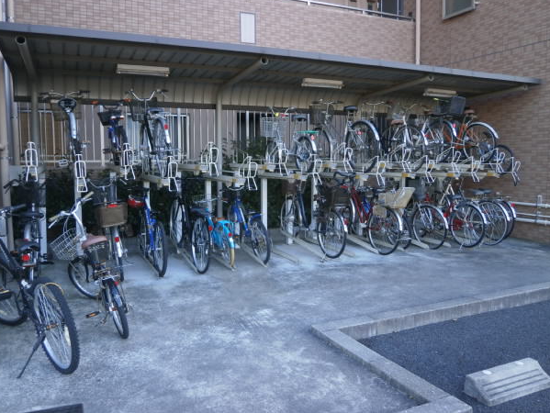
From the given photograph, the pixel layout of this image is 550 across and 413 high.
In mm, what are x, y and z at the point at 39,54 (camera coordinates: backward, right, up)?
(-6177, -3052, 1973)

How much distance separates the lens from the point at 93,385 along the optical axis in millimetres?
3396

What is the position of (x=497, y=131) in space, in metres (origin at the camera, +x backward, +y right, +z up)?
(-9.95, 4.58, 1.54)

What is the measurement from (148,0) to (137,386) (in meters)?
8.08

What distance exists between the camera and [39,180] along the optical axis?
6.11m

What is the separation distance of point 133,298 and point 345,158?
4.13 metres

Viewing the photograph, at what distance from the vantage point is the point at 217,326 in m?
4.60

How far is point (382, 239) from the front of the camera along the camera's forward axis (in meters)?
8.43

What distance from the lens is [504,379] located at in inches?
139

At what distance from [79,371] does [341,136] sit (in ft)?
26.9

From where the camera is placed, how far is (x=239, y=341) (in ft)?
13.8

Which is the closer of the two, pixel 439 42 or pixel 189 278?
pixel 189 278

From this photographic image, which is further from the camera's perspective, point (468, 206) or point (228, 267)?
point (468, 206)

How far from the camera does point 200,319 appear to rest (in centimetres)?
477

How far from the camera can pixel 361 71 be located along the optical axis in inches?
308

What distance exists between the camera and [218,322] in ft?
15.4

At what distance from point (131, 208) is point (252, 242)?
2.89 metres

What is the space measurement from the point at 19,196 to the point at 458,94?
8.48 meters

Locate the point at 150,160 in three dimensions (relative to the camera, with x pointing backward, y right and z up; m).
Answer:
(-6.89, -1.80, 0.67)

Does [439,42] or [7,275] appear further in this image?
[439,42]

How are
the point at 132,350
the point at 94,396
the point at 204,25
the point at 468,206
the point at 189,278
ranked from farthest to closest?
the point at 204,25, the point at 468,206, the point at 189,278, the point at 132,350, the point at 94,396

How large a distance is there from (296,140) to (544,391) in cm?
539

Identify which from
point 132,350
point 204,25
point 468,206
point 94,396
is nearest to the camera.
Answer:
point 94,396
